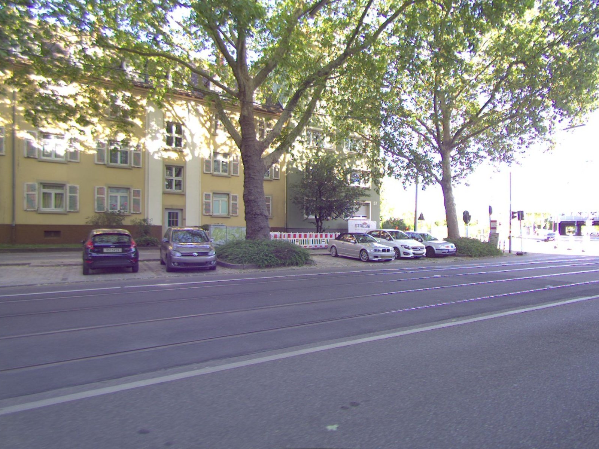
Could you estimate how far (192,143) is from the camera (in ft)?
87.8

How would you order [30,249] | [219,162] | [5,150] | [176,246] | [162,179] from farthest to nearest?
[219,162]
[162,179]
[5,150]
[30,249]
[176,246]

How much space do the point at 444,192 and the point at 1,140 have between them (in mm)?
26769

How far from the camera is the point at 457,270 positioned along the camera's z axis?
12.4 metres

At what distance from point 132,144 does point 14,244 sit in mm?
8702

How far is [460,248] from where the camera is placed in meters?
21.8

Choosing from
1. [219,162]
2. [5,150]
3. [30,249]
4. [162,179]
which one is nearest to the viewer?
[30,249]

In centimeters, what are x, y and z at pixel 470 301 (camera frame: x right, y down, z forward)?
(344, 148, 724)

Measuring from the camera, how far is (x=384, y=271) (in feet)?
39.8

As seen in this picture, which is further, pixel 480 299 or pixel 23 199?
pixel 23 199

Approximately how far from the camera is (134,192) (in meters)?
25.0

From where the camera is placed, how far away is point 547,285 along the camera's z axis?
30.2 feet

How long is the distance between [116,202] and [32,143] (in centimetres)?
539

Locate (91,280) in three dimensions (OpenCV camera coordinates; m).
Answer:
(-6.34, 1.64, 11.65)

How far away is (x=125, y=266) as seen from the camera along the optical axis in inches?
517

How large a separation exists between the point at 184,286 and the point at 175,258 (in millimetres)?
4072

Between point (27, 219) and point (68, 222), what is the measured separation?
1.99m

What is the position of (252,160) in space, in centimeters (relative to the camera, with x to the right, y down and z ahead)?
(-204, -271, 1647)

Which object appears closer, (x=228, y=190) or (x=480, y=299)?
(x=480, y=299)

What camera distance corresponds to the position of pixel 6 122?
862 inches

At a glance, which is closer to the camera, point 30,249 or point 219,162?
point 30,249

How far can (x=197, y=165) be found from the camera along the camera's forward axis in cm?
2700

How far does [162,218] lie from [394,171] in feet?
53.6
